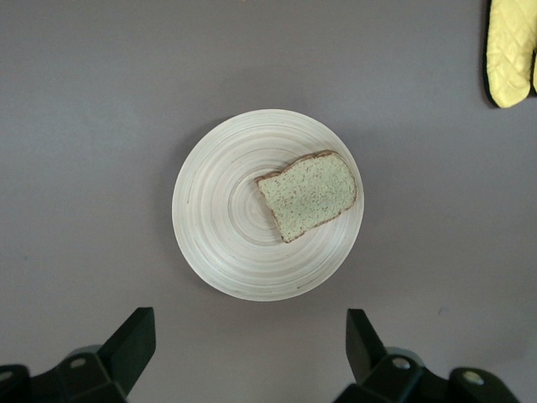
Should the end effector go left or right so it's aligned with the plate near (230, 241)?
=> left
If the gripper moves 77 centimetres in the direction it points, is it still short of the plate near (230, 241), or not? (Y/N)
=> N
